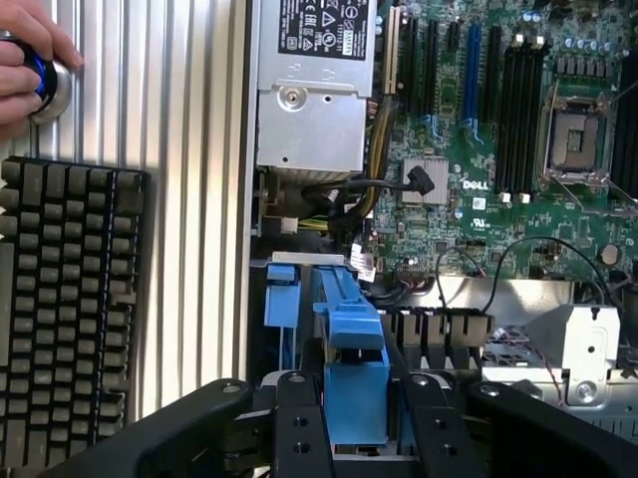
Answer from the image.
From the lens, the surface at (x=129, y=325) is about 0.371 m away.
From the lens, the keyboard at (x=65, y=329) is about 0.358 m away.
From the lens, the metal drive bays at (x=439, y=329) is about 0.325 m away.
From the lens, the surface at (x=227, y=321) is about 0.401 m away.
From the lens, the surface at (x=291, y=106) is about 0.228 m away.
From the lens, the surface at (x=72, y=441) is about 0.366 m away.
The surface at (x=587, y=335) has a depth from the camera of 0.329 m.
